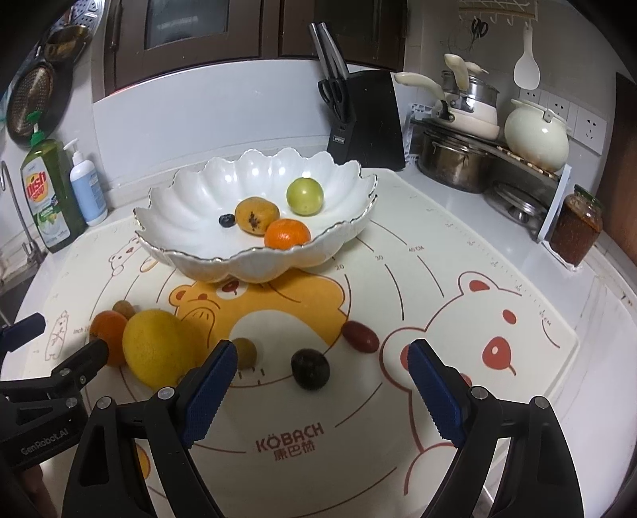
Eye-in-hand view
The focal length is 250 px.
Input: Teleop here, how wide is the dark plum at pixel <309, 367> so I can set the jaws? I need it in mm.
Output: About 26 millimeters, judging by the image.
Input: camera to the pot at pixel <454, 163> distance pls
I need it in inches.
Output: About 17 inches.
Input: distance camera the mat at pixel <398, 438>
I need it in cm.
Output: Roughly 13 centimeters.
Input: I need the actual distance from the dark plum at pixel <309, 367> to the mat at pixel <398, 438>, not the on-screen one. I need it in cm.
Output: I'd say 8 centimeters.
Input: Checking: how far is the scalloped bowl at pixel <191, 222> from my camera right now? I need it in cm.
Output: Approximately 29 centimeters.
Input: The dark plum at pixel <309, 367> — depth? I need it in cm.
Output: It's about 15 centimeters away.
